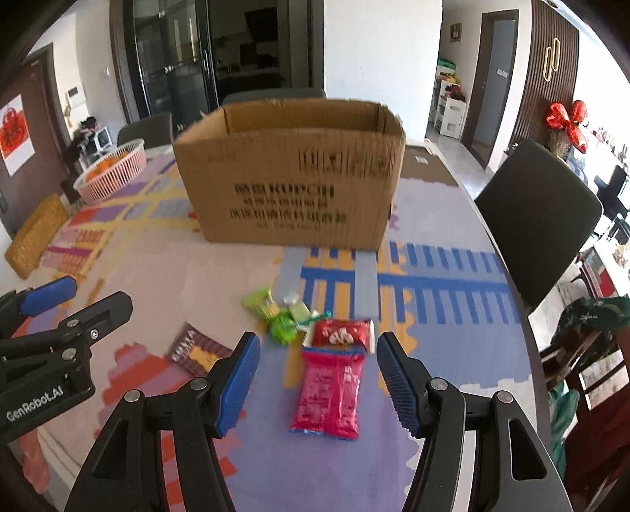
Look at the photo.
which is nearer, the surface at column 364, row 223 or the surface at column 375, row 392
surface at column 375, row 392
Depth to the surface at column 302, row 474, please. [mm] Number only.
146
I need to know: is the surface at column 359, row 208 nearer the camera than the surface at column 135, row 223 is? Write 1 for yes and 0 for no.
1
